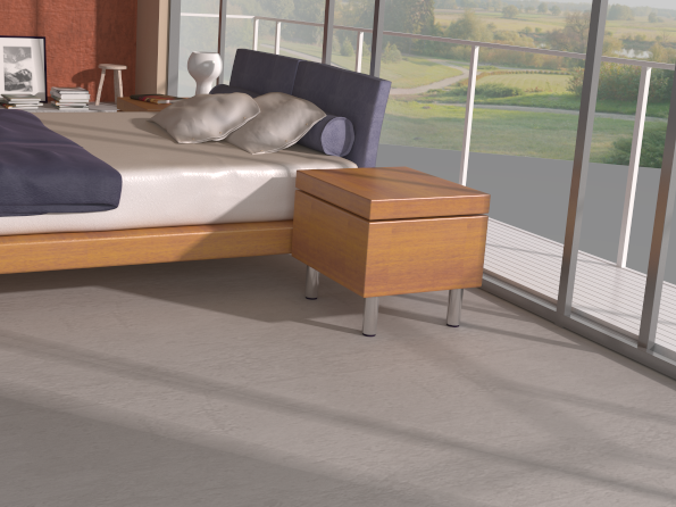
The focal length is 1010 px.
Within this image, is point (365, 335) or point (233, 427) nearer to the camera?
point (233, 427)

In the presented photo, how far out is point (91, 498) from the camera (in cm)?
263

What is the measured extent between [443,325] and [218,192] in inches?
43.3

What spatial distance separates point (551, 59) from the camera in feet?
78.7

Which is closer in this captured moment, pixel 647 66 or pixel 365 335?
pixel 365 335

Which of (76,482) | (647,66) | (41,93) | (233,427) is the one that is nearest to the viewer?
(76,482)

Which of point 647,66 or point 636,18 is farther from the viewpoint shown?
point 636,18

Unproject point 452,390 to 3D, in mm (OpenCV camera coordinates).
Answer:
(394, 471, 3552)

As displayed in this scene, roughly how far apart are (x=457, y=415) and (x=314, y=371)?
1.83ft

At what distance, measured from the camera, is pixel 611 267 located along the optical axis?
5.06m

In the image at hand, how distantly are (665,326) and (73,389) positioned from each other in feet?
7.77

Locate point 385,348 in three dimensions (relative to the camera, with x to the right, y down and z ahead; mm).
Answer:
(181, 362, 3913)

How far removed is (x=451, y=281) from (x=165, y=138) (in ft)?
5.58

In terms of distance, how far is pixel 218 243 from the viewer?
4.28 metres

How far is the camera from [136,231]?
415cm

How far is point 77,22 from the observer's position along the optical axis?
8.37 meters

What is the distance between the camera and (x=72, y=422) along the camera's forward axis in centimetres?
306

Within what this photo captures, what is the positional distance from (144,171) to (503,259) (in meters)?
1.90

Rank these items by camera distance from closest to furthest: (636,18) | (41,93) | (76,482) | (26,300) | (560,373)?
(76,482) → (560,373) → (26,300) → (41,93) → (636,18)

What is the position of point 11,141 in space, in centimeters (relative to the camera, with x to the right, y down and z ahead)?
(-144, -49, 435)

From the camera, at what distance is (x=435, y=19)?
2423 centimetres

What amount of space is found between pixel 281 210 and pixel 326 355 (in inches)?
35.6

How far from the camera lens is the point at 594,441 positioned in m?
3.24
